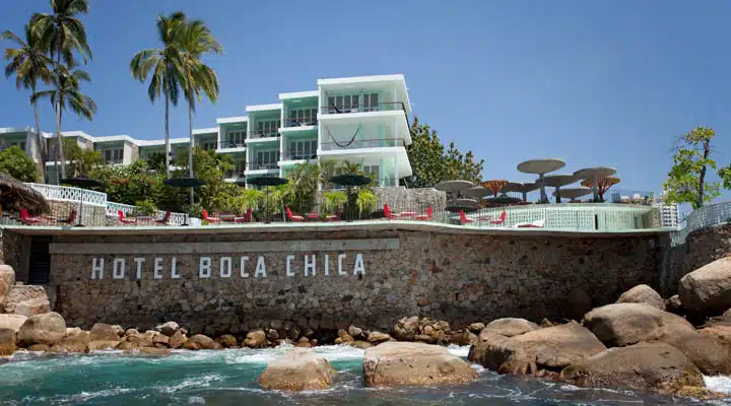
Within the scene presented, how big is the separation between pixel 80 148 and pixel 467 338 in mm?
36614

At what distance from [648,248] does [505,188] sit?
10.8 m

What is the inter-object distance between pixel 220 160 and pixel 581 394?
36.0 metres

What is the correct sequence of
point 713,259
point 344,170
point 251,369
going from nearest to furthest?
point 251,369 < point 713,259 < point 344,170

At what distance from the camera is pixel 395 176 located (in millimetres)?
38625

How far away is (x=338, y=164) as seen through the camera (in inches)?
1496

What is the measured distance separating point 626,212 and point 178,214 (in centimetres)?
1993

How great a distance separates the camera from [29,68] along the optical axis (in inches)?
1508

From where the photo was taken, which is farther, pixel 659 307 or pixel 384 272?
pixel 384 272

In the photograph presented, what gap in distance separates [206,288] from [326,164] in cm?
1404

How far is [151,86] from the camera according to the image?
3562 cm

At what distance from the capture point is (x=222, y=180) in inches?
1592

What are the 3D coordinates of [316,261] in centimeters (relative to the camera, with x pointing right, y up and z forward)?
(-180, -214, 2172)

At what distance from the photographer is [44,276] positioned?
76.0 feet

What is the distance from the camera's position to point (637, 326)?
14.2 metres

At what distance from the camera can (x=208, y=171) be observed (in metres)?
38.0

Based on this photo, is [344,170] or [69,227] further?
[344,170]

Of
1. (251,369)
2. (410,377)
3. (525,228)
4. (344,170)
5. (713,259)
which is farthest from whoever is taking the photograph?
(344,170)

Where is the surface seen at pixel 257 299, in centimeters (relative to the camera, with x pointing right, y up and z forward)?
(-395, -354, 2169)

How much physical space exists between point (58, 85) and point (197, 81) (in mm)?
8780

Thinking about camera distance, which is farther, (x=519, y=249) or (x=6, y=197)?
(x=519, y=249)

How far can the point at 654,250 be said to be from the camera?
2361 cm

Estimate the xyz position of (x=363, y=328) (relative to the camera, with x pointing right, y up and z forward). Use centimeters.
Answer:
(-5, -446, 2112)
